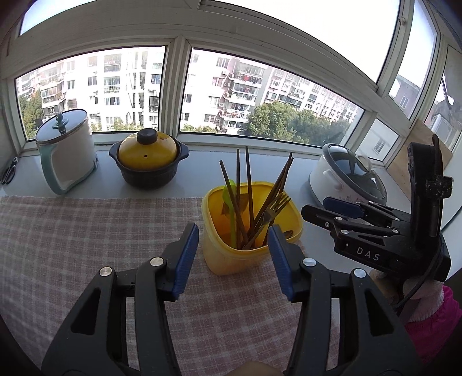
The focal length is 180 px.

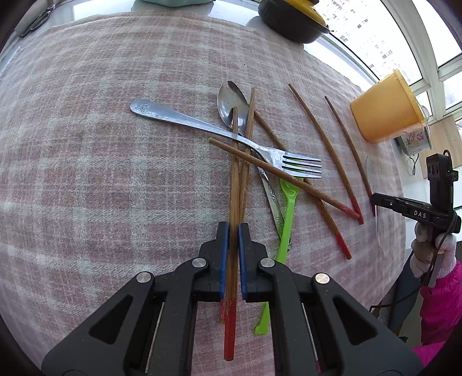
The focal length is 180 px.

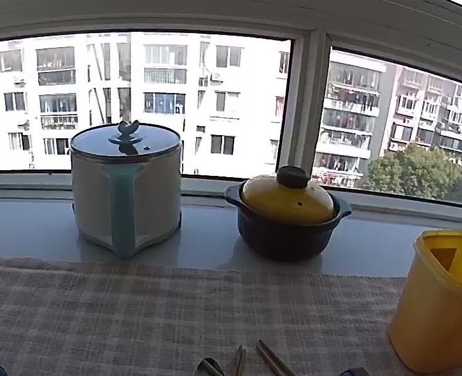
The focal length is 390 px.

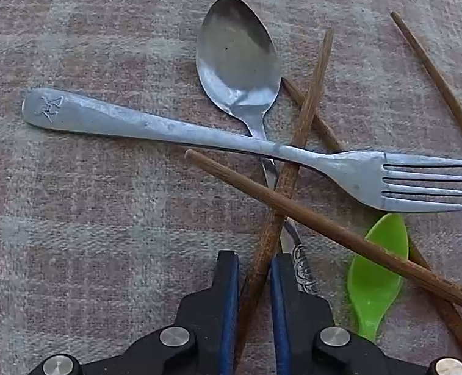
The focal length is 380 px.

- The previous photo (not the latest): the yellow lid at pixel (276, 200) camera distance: 22.3 inches
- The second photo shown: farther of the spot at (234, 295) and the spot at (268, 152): the spot at (268, 152)
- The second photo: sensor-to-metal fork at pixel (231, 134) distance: 5.8 inches
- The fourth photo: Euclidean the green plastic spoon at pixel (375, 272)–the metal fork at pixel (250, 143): 2.7 inches
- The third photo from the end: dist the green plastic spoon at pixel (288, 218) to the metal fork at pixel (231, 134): 3.5 inches
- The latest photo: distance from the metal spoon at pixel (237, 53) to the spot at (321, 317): 4.2 inches
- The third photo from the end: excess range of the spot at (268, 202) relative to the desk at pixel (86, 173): 2.1 inches
